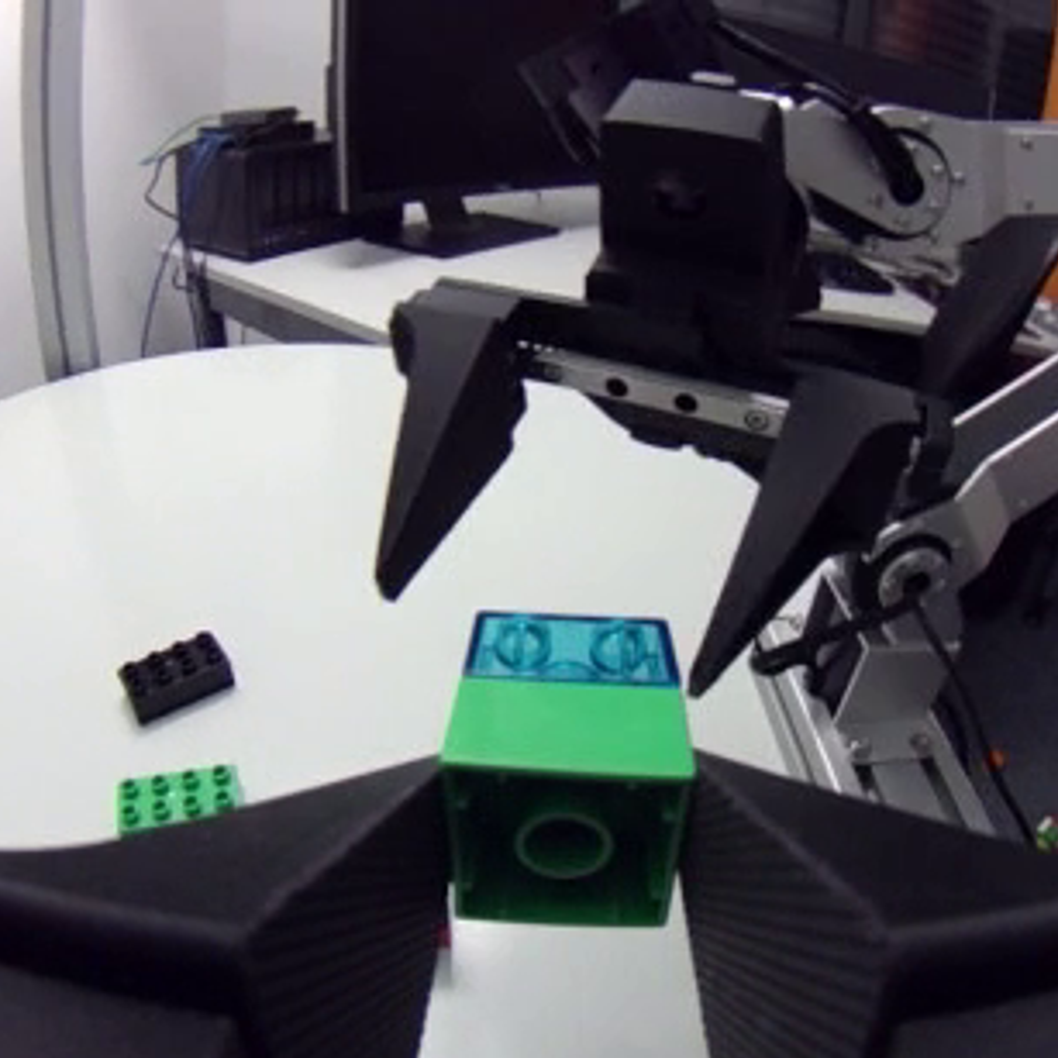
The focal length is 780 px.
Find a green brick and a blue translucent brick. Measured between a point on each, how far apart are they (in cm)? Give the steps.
Green brick: at (570, 801), depth ~ 9.8 cm
Blue translucent brick: at (570, 649), depth ~ 11.6 cm
Difference across the image ~ 1.8 cm
Depth difference = 11.6 - 9.8 = 1.8 cm
Straight-line distance = sqrt(difference across the image**2 + depth difference**2) = sqrt(1.8**2 + 1.8**2) = 2.5 cm
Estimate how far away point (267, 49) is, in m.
1.61
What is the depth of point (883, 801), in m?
0.34
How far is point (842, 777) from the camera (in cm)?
35.2
